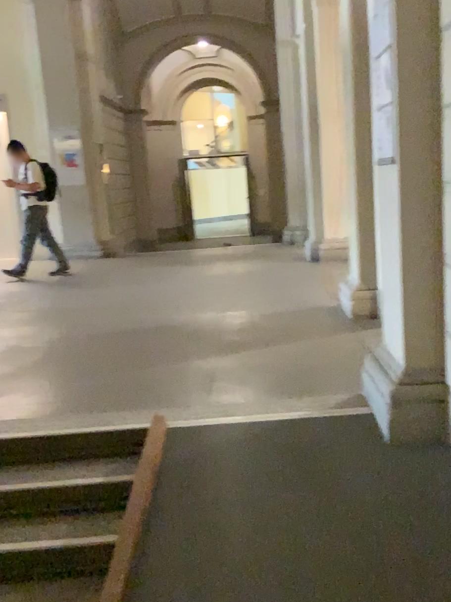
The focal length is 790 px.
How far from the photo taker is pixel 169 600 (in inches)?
94.4

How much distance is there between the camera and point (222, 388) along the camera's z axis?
429cm

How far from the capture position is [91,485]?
3588 millimetres

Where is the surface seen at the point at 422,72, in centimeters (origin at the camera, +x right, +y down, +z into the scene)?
(79, -92, 318)

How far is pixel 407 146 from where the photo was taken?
324 centimetres

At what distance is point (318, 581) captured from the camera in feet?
7.98

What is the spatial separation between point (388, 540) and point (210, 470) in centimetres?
90

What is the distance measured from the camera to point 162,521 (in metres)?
2.87

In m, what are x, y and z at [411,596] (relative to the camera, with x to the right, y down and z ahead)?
(0.55, 0.88, 2.30)

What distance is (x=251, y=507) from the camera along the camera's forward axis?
2.93 meters

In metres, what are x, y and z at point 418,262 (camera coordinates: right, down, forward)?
(0.81, -0.16, 3.30)

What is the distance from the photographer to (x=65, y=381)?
4598 millimetres

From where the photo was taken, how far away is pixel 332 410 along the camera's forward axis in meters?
3.78
